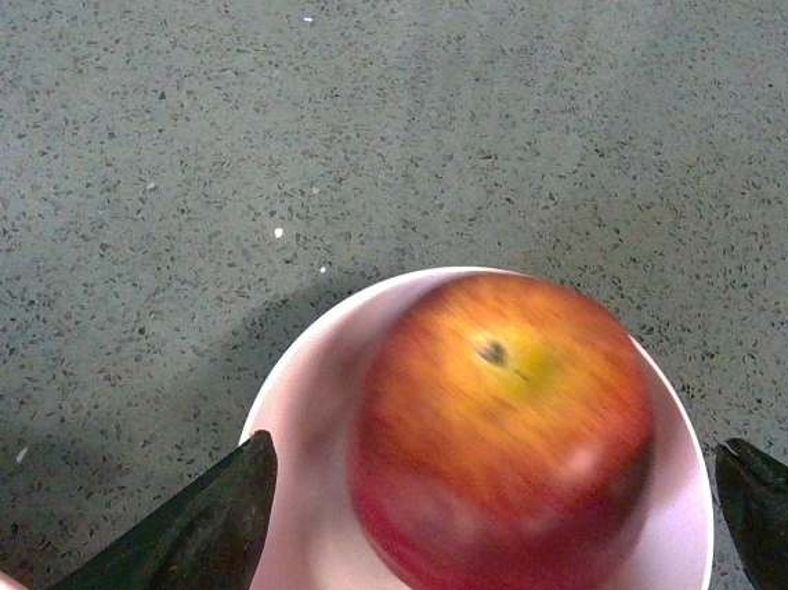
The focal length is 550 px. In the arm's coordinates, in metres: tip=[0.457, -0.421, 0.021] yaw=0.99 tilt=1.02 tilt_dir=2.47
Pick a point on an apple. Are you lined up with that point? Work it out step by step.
Apple: at (502, 434)
Going straight down, the gripper lands at: (489, 455)
Error right in the image ≈ 0.001 m
Error up in the image ≈ 0.003 m
Image right, in the arm's axes = (cos(yaw), sin(yaw)) = (cos(0.99), sin(0.99)) = (0.549, 0.836)
Image up, in the arm's axes = (-sin(yaw), cos(yaw)) = (-0.836, 0.549)
Move = error right × image right + error up × image up = 0.001 × (0.549, 0.836) + 0.003 × (-0.836, 0.549) = (-0.002, 0.002) m
New position = tip + move = (0.457, -0.421) + (-0.002, 0.002) = (0.455, -0.419) m
Length of the move = √((-0.002)² + 0.002²) = 0.003 m
Lined up (within 0.02 m)? 0.003 < 0.02, so yes
